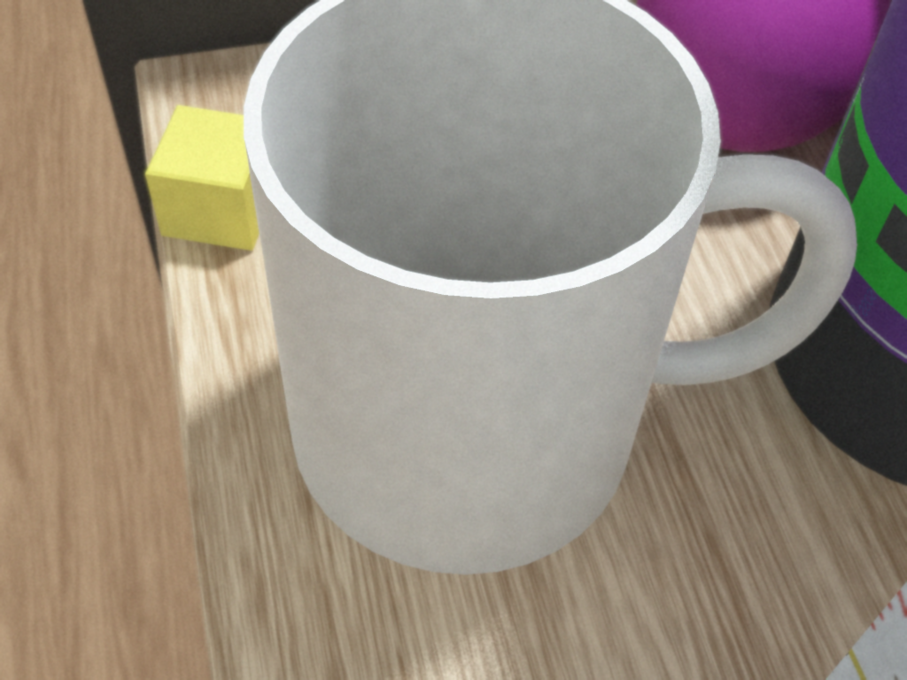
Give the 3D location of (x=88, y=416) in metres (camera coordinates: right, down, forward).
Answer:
(-0.343, 0.072, 1.106)

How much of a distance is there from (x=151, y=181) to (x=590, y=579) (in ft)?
0.48

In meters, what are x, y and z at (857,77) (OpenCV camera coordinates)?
(0.104, -0.068, 0.303)

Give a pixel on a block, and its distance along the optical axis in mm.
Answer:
(204, 180), 296 mm

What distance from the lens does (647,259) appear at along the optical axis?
188mm

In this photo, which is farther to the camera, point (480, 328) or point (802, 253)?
point (802, 253)

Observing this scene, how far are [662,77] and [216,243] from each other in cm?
14.1

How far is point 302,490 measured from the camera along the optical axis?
275mm

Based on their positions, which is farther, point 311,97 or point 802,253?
point 802,253

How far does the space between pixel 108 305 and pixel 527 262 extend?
3.152 feet

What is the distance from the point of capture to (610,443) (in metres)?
0.24

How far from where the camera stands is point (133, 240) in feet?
4.04

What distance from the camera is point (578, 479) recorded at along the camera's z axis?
0.24m

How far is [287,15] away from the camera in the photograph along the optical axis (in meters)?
0.36

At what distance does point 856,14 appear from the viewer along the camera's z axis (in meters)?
0.29

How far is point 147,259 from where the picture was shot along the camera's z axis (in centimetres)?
121.8

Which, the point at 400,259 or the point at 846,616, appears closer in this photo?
the point at 846,616
